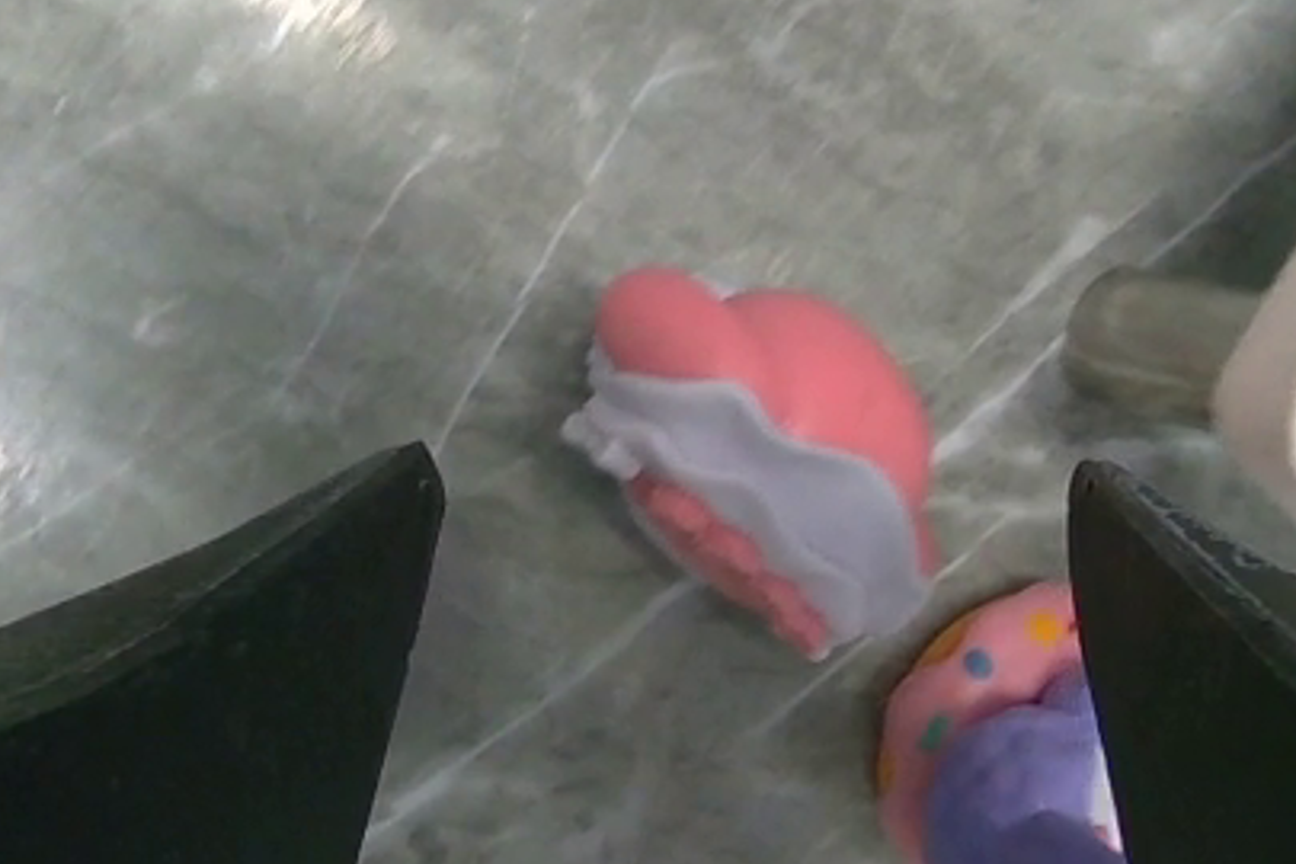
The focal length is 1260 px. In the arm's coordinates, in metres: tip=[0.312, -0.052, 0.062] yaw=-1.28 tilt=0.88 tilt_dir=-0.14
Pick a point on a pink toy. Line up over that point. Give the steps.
Pink toy: at (753, 420)
Where the gripper would land: (745, 483)
Offset right in the picture ≈ -0.002 m
Offset up in the picture ≈ 0.009 m
Picture right, in the arm's axes = (cos(yaw), sin(yaw)) = (cos(-1.28), sin(-1.28)) = (0.287, -0.958)
Picture up, in the arm's axes = (-sin(yaw), cos(yaw)) = (0.958, 0.287)
Move = offset right * picture right + offset up * picture up = -0.002 * (0.287, -0.958) + 0.009 * (0.958, 0.287) = (0.008, 0.004) m
Goal = tip + move = (0.312, -0.052) + (0.008, 0.004) = (0.320, -0.048) m
Distance to move = sqrt(0.008^2 + 0.004^2) = 0.009 m
Lined up to begin with (within 0.02 m)? 0.009 < 0.02, so yes
